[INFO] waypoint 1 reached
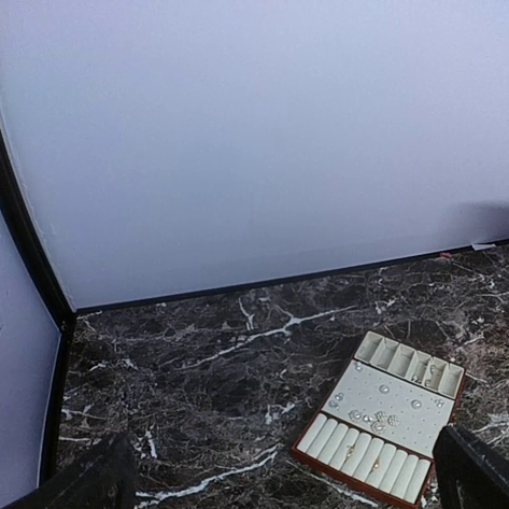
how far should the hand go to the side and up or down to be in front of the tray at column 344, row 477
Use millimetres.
Right 68 mm and down 267 mm.
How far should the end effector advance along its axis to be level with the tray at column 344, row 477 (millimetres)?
Around 159 mm.
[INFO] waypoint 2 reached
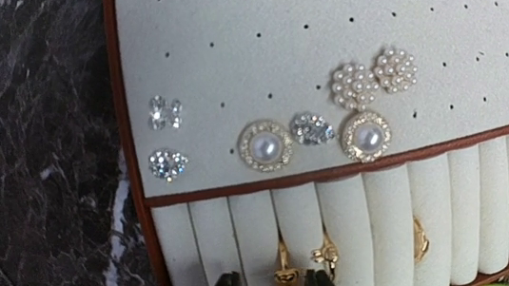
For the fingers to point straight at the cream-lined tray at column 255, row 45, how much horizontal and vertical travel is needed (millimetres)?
Left 6 mm and up 66 mm.
